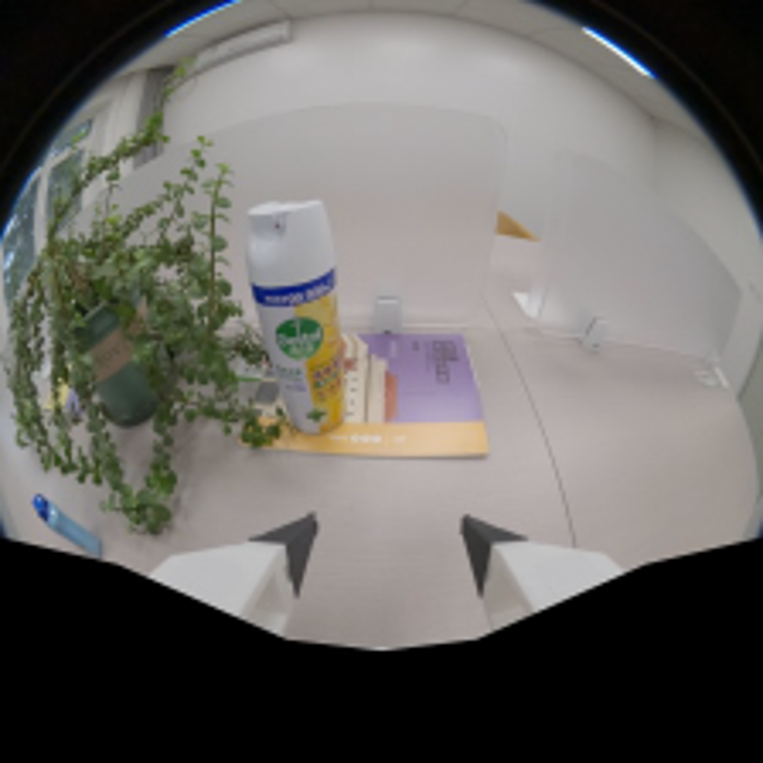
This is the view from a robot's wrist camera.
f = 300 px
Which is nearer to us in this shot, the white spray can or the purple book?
The white spray can
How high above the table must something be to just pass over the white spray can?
8.4 inches
